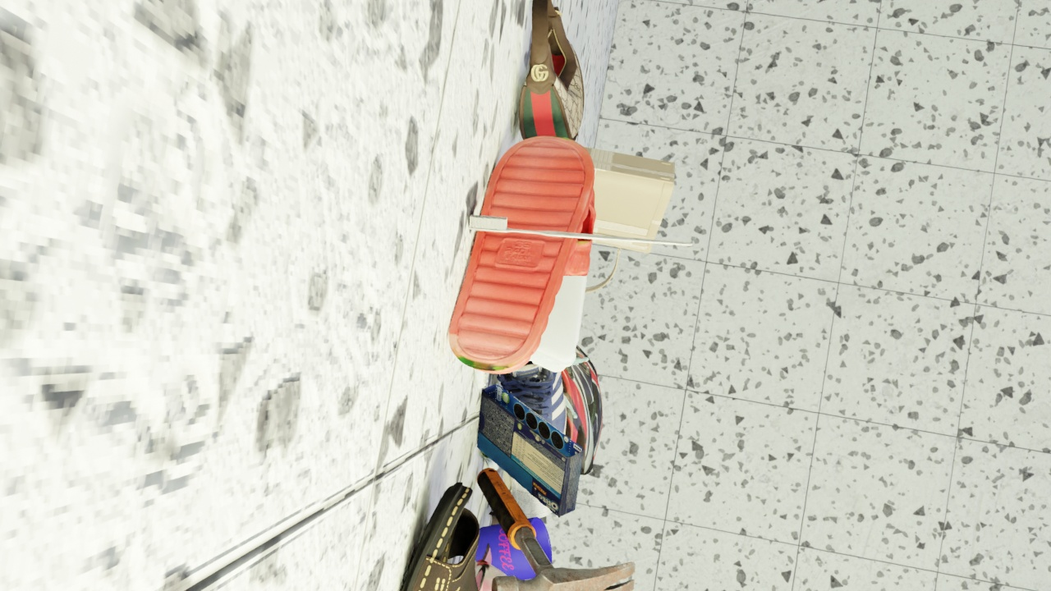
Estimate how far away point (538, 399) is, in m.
0.91
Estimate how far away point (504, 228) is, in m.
0.60
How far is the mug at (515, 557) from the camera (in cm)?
106.2
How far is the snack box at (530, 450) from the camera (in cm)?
83.2
